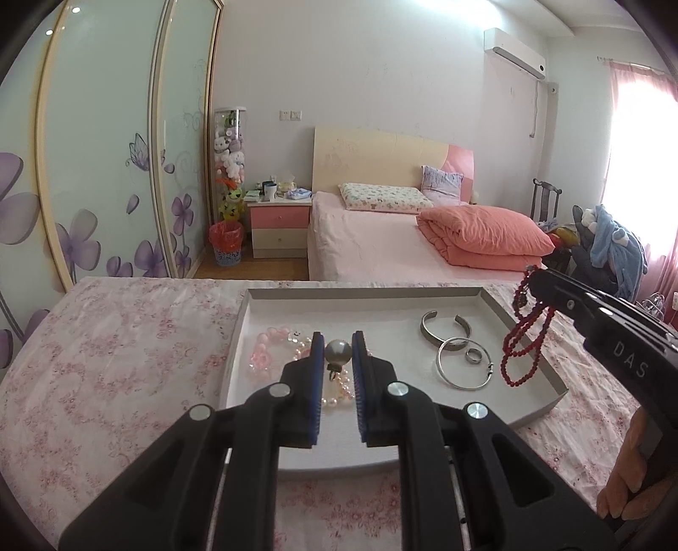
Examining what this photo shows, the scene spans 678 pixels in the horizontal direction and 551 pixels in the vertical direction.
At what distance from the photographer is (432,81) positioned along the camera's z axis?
1.694 meters

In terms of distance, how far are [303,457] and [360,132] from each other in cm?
213.5

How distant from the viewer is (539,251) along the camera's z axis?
1092mm

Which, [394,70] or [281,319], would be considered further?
[394,70]

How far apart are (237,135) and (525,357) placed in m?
2.029

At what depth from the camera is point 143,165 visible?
3.096 ft

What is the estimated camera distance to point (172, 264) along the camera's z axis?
1342 mm

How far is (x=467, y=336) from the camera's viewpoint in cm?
29.1

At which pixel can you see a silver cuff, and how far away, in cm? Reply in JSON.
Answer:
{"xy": [445, 326], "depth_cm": 30.6}

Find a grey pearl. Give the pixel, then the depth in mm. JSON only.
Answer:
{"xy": [337, 352], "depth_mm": 121}

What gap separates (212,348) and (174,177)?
1509 millimetres

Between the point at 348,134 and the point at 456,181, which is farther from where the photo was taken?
the point at 456,181

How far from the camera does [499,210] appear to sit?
1.221 metres

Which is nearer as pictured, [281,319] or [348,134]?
[281,319]

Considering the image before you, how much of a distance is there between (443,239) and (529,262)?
517 millimetres

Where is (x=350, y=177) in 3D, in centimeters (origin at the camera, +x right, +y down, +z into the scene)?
(10.5, -80.5, 201.4)

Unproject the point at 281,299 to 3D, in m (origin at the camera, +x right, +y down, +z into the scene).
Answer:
(-0.066, 0.026, 0.303)

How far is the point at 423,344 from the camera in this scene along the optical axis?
10.95 inches

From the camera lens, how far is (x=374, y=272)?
1.042 metres

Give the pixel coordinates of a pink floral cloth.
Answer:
[105, 360]

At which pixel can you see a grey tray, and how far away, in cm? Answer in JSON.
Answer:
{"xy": [529, 406], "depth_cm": 19.3}
